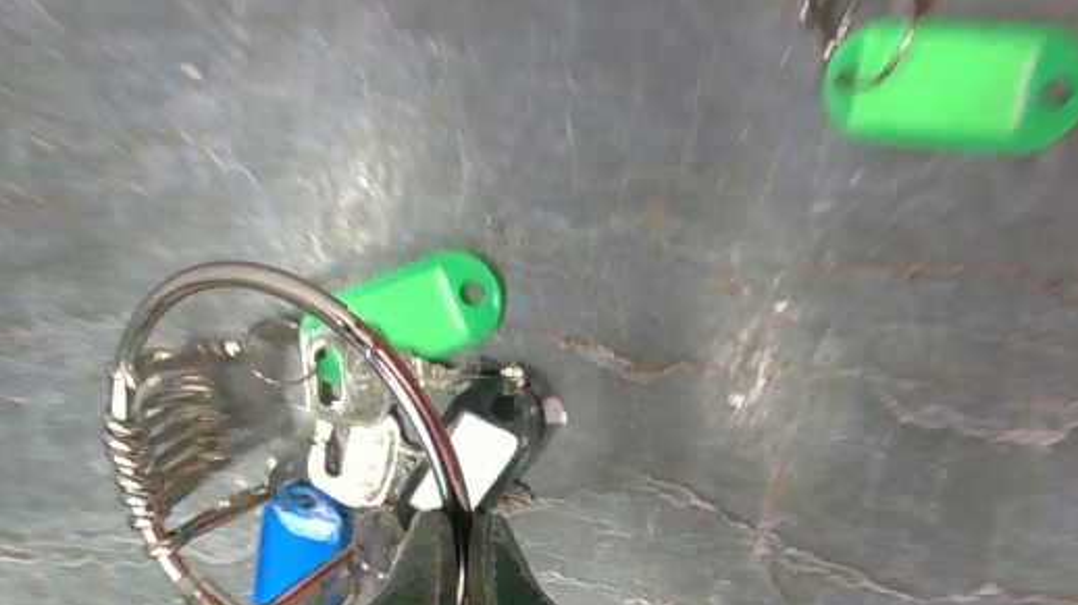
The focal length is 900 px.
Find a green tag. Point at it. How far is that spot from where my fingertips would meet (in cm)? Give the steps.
Where the fingertips would meet: at (464, 536), depth ≈ 14.9 cm
Green tag: at (985, 90), depth ≈ 17.2 cm
Ahead = object depth - fingertip depth = 17.2 - 14.9 = 2.3 cm
Right of the fingertips ≈ 10.0 cm
Down from the fingertips ≈ -8.3 cm
Total distance = √(ahead² + right² + down²) = √(2.3² + 10.0² + (-8.3)²) = 13.2 cm
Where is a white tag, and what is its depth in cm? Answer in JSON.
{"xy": [483, 443], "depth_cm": 20.4}
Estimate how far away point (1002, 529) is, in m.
0.194
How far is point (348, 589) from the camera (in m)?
0.214
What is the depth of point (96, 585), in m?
0.241
